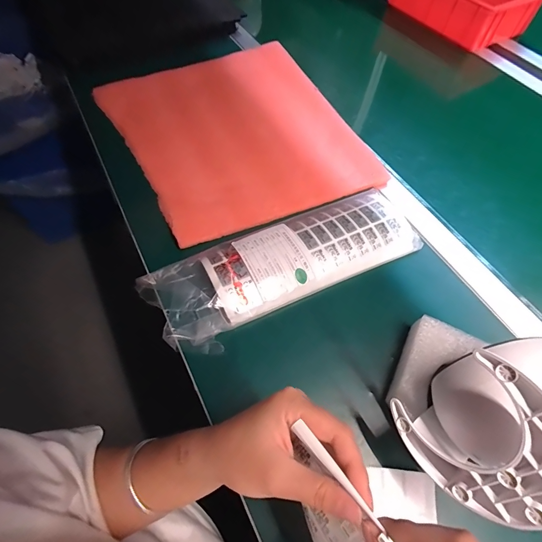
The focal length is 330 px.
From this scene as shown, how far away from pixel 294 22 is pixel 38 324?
147.8 centimetres

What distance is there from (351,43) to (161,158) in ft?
3.44

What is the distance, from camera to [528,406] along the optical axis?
0.21m

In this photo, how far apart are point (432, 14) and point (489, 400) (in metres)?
0.86

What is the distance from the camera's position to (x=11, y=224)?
1039 millimetres

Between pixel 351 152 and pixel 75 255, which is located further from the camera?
pixel 75 255

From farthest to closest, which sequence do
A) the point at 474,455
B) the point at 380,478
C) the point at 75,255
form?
the point at 75,255 → the point at 380,478 → the point at 474,455

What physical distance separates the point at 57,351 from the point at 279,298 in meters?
1.41

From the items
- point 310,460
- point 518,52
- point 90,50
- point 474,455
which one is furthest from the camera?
point 518,52

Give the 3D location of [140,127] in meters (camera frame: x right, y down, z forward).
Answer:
(-0.200, -0.221, 0.510)

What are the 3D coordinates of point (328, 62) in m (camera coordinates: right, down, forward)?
(0.213, -0.775, 1.234)

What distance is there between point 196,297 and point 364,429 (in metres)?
0.23

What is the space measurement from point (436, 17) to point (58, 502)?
1028 mm

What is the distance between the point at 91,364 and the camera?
4.938 ft

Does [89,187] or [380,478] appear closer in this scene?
[380,478]

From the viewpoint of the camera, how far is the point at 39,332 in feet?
4.36

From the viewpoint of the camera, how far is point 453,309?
1.304ft

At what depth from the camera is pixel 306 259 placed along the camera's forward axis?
1.305 ft

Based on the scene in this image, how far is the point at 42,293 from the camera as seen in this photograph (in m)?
1.25

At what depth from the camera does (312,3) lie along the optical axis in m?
1.10

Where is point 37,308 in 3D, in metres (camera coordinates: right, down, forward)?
(-0.898, 0.146, 1.275)

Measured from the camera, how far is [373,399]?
1.152 ft

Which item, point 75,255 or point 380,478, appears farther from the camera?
point 75,255
